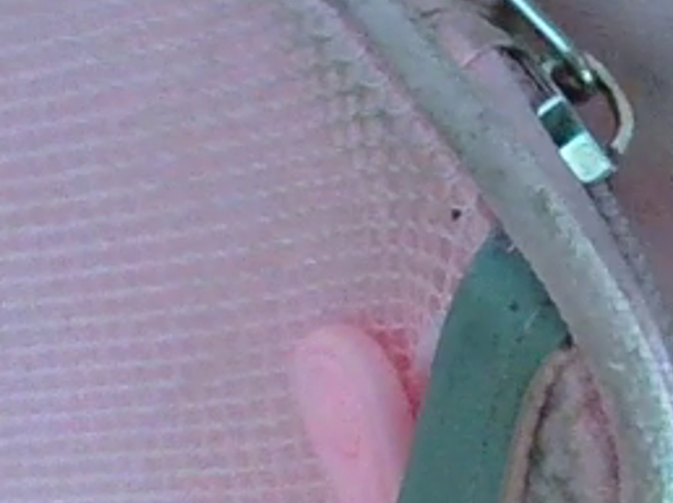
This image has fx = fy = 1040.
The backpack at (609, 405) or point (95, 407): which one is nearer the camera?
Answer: That's the backpack at (609, 405).
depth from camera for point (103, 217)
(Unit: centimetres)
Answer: Roughly 10.4 cm.
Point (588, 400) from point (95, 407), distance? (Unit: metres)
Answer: Best guess: 0.054 m.
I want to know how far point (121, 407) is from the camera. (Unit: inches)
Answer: 4.2 in or so.
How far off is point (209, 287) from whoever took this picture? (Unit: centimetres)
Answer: 10.3 cm from the camera.
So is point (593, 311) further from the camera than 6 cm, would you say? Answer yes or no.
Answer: Yes
